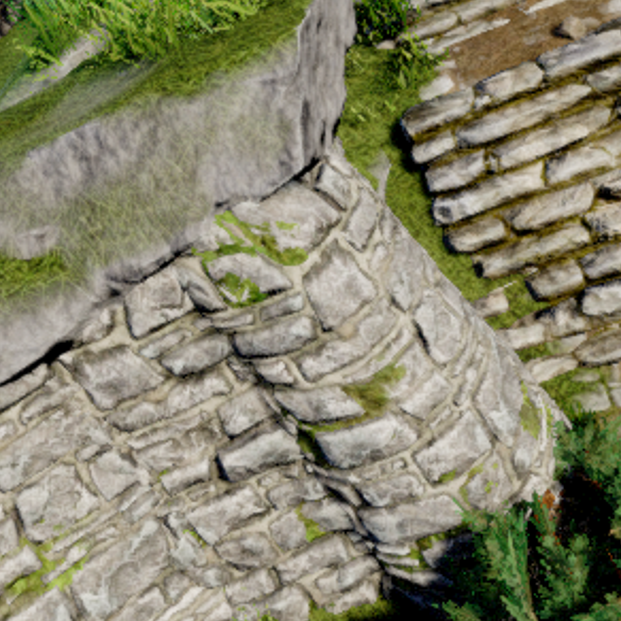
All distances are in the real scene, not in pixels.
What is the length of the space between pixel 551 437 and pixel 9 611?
4122mm

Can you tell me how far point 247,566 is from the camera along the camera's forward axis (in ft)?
18.7

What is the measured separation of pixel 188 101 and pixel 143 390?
1.98 metres

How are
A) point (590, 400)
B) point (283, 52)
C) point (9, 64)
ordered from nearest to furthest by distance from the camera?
point (283, 52), point (590, 400), point (9, 64)

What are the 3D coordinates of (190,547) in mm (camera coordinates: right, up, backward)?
(-906, -1694, -5533)

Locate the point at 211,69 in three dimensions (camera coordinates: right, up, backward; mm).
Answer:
(-650, 1593, -4227)

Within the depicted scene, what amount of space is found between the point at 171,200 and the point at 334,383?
161 centimetres

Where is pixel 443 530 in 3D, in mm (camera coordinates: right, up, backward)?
(931, -1476, -5225)

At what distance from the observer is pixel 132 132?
436cm

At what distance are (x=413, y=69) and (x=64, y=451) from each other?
5.65 meters

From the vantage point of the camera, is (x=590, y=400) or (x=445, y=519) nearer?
(x=445, y=519)

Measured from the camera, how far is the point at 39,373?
15.1 ft

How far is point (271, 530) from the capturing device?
5.57 m

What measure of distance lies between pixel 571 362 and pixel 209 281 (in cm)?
384

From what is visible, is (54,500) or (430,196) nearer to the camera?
(54,500)

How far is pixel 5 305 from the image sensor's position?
14.3ft

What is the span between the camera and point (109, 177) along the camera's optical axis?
442cm

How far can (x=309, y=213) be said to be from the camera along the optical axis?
4229 millimetres

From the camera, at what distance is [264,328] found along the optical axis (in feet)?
14.7

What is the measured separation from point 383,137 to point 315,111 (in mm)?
3694

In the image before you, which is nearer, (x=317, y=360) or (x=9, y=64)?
(x=317, y=360)

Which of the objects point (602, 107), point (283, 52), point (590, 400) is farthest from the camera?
point (602, 107)

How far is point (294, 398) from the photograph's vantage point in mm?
4756
